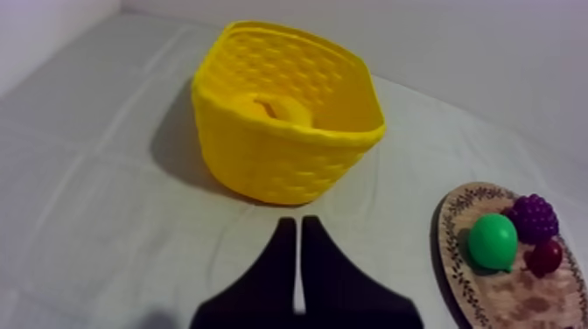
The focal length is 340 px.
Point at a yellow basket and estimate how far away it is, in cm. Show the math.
Position in the image: (280, 171)
Edges: (193, 80), (367, 150)
Apparent span = sqrt((367 - 193)^2 + (150 - 80)^2) = 188 px
Physical span ≈ 18.1 cm
Distance = focal length * physical span / apparent span = 340 * 18.1 / 188 = 32.7 cm
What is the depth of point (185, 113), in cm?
45.5
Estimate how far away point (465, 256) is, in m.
0.376
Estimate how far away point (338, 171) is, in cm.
33.8
